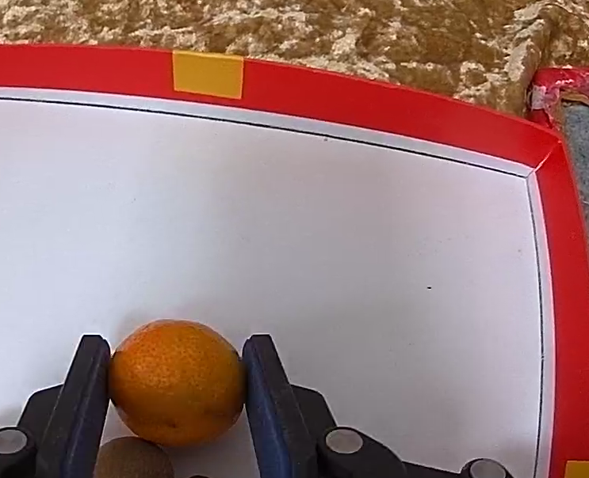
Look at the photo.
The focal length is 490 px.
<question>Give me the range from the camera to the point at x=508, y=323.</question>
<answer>15.6 centimeters</answer>
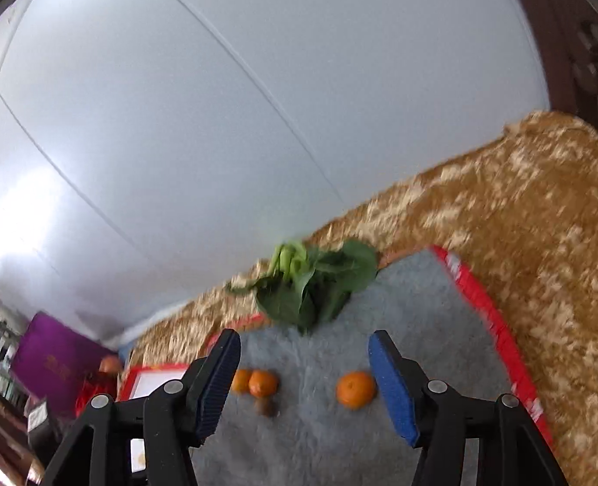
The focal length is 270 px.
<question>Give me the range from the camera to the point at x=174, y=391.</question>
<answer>6.8 centimeters</answer>
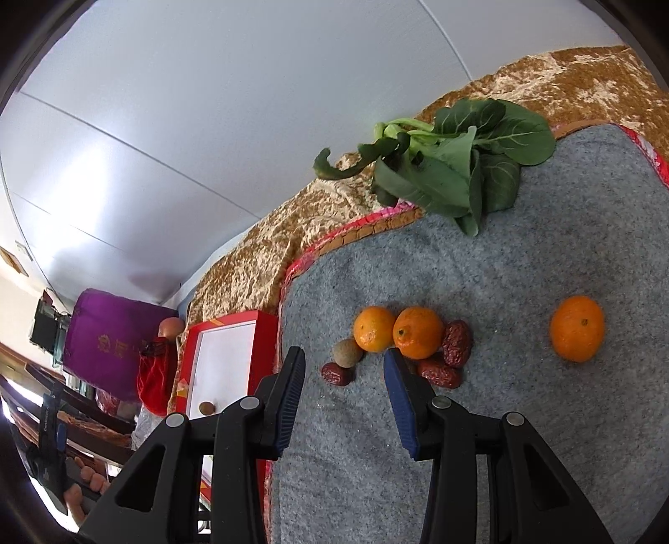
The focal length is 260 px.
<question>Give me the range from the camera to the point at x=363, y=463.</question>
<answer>16.2 centimeters</answer>
